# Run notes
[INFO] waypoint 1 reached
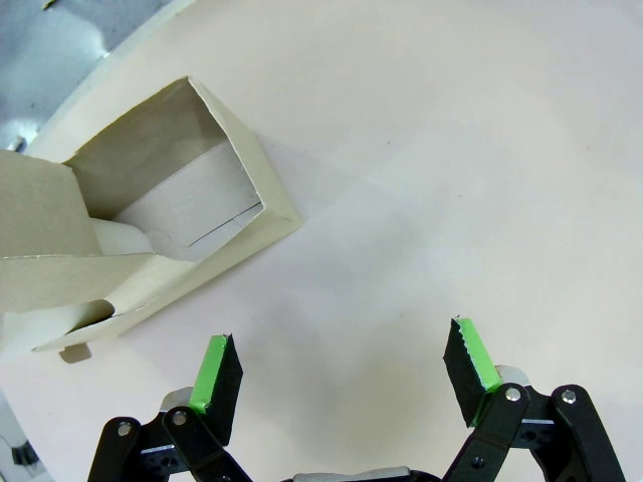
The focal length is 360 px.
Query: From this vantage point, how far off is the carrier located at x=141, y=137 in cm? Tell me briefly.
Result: Looks like 19.6 cm.
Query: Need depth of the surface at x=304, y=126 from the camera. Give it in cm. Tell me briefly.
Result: It's about 25.0 cm away.
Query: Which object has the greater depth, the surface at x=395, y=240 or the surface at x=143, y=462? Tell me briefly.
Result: The surface at x=395, y=240 is further away.
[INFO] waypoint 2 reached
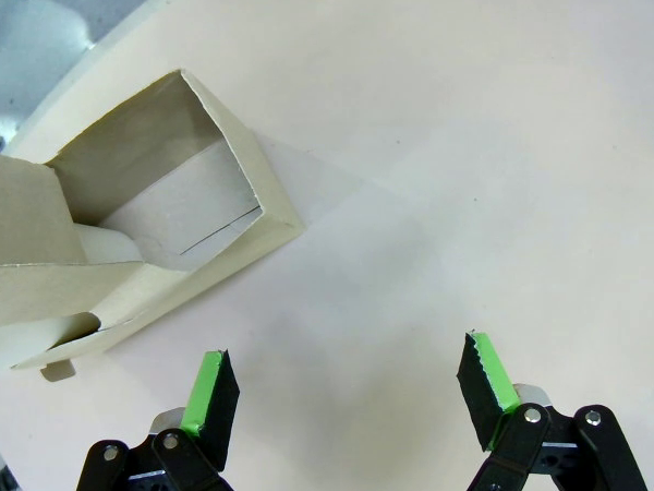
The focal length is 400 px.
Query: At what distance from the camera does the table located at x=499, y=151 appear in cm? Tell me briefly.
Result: I'd estimate 23.3 cm.
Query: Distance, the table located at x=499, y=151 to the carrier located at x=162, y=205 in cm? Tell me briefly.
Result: Best guess: 23.0 cm.
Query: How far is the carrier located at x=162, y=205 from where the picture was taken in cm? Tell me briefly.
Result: Its depth is about 26.1 cm.
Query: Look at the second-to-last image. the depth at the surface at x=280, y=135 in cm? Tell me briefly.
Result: Roughly 25.2 cm.
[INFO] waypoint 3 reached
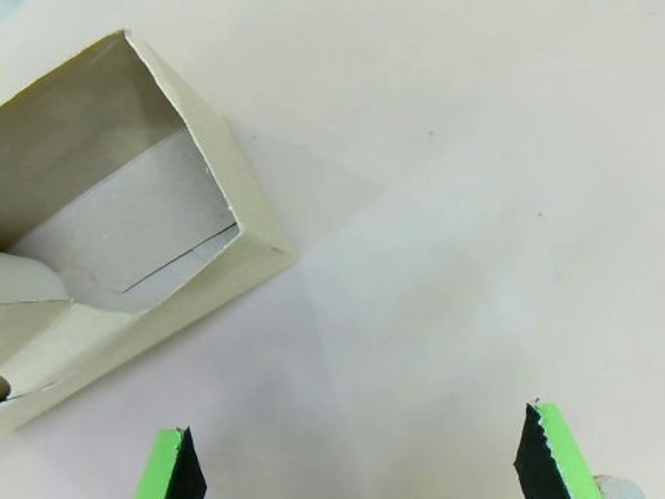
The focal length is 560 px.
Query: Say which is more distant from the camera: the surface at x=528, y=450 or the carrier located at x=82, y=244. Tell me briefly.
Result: The carrier located at x=82, y=244, it's more distant.
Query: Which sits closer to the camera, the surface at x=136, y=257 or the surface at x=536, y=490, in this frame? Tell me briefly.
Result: The surface at x=536, y=490 is nearer the lens.
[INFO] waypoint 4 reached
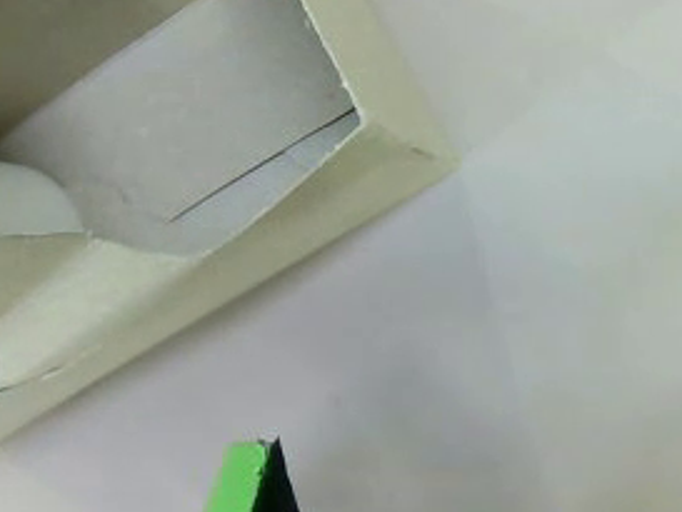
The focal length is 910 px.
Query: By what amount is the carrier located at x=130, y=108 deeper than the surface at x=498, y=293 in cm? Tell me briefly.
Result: The carrier located at x=130, y=108 sits 3.6 cm further back.
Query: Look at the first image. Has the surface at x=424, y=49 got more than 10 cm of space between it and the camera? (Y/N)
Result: Y
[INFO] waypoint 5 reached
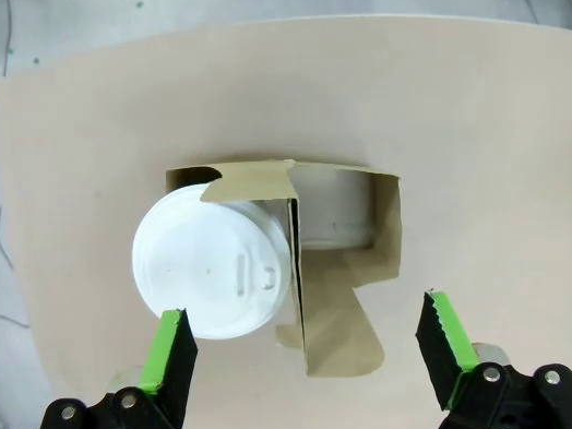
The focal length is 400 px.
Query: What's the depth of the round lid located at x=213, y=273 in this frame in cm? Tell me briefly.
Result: Estimated at 20.6 cm.
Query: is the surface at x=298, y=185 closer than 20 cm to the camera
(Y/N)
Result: N
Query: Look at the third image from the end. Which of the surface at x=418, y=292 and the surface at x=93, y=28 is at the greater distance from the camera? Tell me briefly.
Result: The farther one is the surface at x=93, y=28.
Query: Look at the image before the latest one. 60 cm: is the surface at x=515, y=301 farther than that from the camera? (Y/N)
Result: N
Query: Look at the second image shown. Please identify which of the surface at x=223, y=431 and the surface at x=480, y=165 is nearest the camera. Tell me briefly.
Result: Looks like the surface at x=223, y=431.
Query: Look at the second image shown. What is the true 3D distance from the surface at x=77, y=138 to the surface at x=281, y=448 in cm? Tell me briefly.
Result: About 22.3 cm apart.
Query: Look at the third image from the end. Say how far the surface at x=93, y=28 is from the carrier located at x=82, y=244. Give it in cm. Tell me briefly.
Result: Roughly 12.5 cm.
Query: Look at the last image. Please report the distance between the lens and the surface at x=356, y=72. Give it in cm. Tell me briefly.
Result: Its depth is about 36.8 cm.
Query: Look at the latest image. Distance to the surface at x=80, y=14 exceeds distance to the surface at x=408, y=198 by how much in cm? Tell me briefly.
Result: 74.4 cm behind.
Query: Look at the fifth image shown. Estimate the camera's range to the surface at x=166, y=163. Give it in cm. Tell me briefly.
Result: 37.4 cm.
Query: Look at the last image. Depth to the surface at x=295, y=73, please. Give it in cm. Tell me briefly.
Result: That's 36.6 cm.
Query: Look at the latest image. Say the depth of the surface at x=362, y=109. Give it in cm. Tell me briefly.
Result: The surface at x=362, y=109 sits about 37.4 cm away.
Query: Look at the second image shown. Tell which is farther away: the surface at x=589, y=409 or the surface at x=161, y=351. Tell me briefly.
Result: The surface at x=161, y=351 is the more distant one.
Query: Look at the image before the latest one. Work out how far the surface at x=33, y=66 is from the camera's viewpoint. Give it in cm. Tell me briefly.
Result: Estimated at 25.9 cm.
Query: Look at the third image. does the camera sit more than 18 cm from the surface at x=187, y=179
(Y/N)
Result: Y
